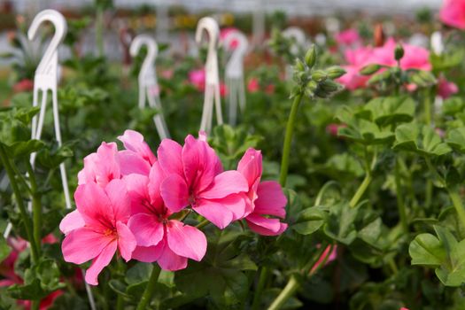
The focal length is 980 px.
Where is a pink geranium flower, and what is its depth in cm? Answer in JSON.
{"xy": [159, 225], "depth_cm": 50.0}
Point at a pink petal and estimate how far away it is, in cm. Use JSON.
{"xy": [199, 164], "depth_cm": 51.3}
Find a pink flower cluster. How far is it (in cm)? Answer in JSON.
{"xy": [161, 203], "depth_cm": 50.5}
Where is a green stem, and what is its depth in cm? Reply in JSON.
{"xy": [289, 139], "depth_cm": 59.1}
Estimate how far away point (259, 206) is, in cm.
52.3
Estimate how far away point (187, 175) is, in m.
0.509
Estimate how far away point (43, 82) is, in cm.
66.8
